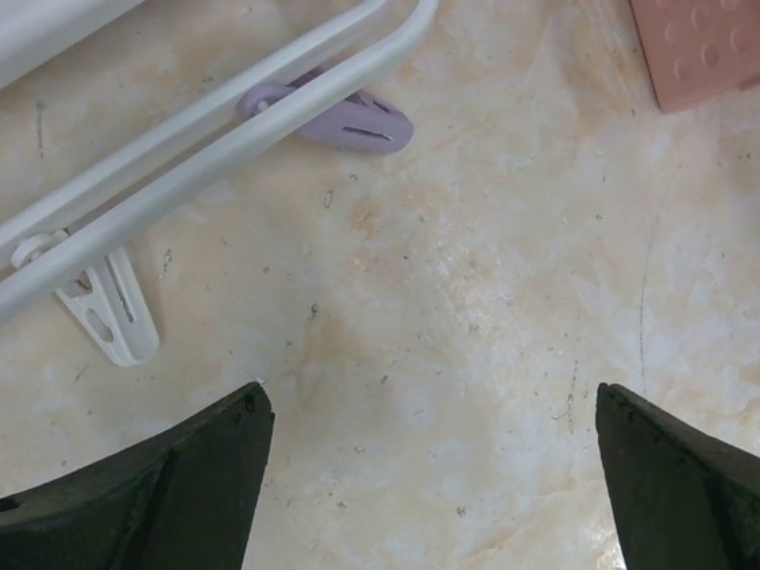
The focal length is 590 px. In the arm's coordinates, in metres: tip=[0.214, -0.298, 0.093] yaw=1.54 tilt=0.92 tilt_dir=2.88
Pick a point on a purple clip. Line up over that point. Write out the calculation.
Purple clip: at (365, 124)
Where the gripper would land: (370, 377)
Offset right in the picture ≈ -0.007 m
Offset up in the picture ≈ 0.091 m
Picture right, in the arm's axes = (cos(yaw), sin(yaw)) = (cos(1.54), sin(1.54)) = (0.031, 1.000)
Picture up, in the arm's axes = (-sin(yaw), cos(yaw)) = (-1.000, 0.031)
Move = offset right * picture right + offset up * picture up = -0.007 * (0.031, 1.000) + 0.091 * (-1.000, 0.031) = (-0.091, -0.004) m
Goal = tip + move = (0.214, -0.298) + (-0.091, -0.004) = (0.123, -0.302) m
Distance to move = sqrt((-0.091)^2 + (-0.004)^2) = 0.091 m
Already lined up (within 0.02 m)? 0.091 >= 0.02, so no
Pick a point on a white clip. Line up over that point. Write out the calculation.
White clip: at (101, 296)
Where the gripper would land: (370, 377)
Offset right in the picture ≈ -0.091 m
Offset up in the picture ≈ 0.028 m
Picture right, in the arm's axes = (cos(yaw), sin(yaw)) = (cos(1.54), sin(1.54)) = (0.031, 1.000)
Picture up, in the arm's axes = (-sin(yaw), cos(yaw)) = (-1.000, 0.031)
Move = offset right * picture right + offset up * picture up = -0.091 * (0.031, 1.000) + 0.028 * (-1.000, 0.031) = (-0.031, -0.090) m
Goal = tip + move = (0.214, -0.298) + (-0.031, -0.090) = (0.183, -0.388) m
Distance to move = sqrt((-0.031)^2 + (-0.090)^2) = 0.095 m
Already lined up (within 0.02 m)? 0.095 >= 0.02, so no
